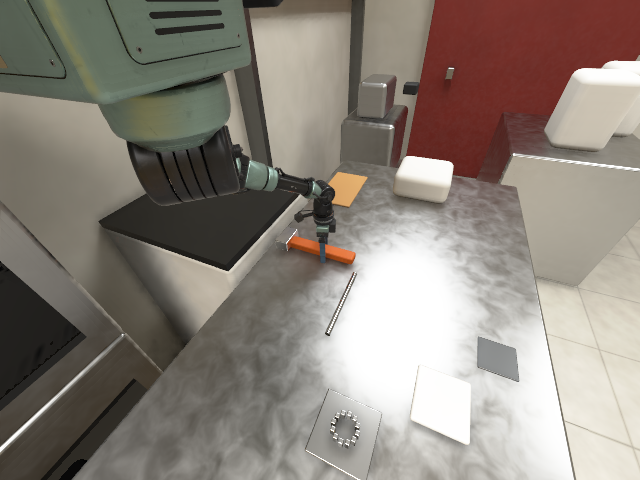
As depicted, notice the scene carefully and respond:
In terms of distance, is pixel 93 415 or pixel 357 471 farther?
pixel 93 415

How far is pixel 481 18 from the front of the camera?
2.32 m

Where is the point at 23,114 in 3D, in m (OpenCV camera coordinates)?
(-0.845, -0.358, 0.766)

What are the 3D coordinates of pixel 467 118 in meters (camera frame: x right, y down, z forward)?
(1.537, -1.266, 2.801)

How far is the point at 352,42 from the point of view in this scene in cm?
275.4

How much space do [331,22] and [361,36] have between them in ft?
1.77

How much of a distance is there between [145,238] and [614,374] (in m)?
2.40

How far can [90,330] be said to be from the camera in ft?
2.27

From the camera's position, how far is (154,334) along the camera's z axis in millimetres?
1383

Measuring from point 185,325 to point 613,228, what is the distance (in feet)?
8.21

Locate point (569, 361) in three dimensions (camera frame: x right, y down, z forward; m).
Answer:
(1.418, 0.690, 1.527)

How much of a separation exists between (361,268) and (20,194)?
107.0 centimetres

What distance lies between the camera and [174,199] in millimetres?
291

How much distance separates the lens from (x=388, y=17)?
275.0 centimetres

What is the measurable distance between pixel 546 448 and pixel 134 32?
87.5 centimetres

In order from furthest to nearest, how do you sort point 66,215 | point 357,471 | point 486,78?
point 486,78
point 66,215
point 357,471

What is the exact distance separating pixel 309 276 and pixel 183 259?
1.417ft

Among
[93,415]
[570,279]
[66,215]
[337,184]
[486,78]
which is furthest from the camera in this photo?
[486,78]

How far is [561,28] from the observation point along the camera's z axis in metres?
2.17

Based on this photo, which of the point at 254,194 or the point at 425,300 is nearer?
the point at 425,300

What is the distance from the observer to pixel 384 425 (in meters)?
0.58

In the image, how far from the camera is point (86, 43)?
0.462 ft

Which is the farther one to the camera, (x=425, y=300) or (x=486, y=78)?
(x=486, y=78)
